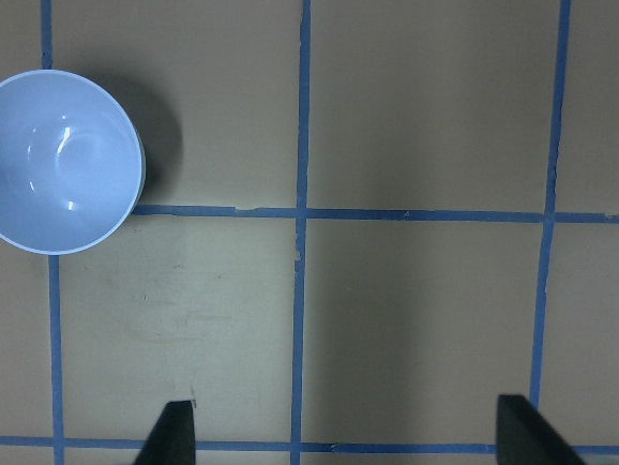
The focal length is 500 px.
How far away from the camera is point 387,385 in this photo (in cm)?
50.1

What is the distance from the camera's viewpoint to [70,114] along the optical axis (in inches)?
17.68

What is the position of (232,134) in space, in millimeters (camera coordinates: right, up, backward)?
(-73, 93, -472)

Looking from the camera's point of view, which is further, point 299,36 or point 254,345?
point 254,345

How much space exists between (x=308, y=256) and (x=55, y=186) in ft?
0.817

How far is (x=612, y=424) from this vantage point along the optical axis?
1.672ft

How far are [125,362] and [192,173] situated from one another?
20.1 centimetres

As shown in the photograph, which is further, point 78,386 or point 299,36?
point 78,386

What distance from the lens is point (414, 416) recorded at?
1.655ft

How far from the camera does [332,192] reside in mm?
480

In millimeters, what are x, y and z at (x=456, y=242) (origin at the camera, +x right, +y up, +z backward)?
(143, -10, -486)

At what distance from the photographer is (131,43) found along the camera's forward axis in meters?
0.461

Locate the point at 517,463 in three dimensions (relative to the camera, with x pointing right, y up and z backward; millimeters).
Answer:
(55, -61, -132)

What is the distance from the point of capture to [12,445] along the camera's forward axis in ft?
1.648

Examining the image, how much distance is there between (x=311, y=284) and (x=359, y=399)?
0.127 metres

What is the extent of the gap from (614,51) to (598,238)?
0.177 meters

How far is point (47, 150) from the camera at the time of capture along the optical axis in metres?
0.459

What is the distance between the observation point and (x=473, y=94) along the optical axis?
470mm

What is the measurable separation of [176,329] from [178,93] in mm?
229

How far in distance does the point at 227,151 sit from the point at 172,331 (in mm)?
186
